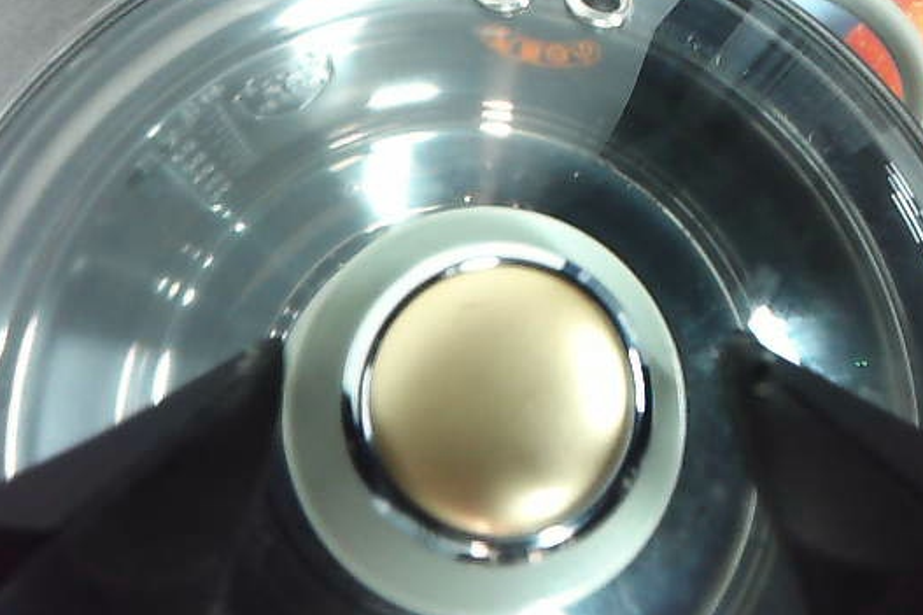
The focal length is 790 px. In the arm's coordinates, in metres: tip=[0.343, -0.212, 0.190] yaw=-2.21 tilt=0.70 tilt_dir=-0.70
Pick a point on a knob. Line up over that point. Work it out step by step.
Knob: pixel (505, 405)
Going straight down, the gripper lands at: (506, 359)
Offset right in the image ≈ -0.001 m
Offset up in the image ≈ -0.008 m
Image right, in the arm's axes = (cos(yaw), sin(yaw)) = (cos(-2.21), sin(-2.21)) = (-0.597, -0.803)
Image up, in the arm's axes = (-sin(yaw), cos(yaw)) = (0.803, -0.597)
Move = offset right · image right + offset up · image up = -0.001 · (-0.597, -0.803) + (-0.008) · (0.803, -0.597) = (-0.006, 0.006) m
New position = tip + move = (0.343, -0.212) + (-0.006, 0.006) = (0.337, -0.206) m
Length of the move = √((-0.006)² + 0.006²) = 0.008 m
Lined up before moving (within 0.02 m)? 0.008 < 0.02, so yes
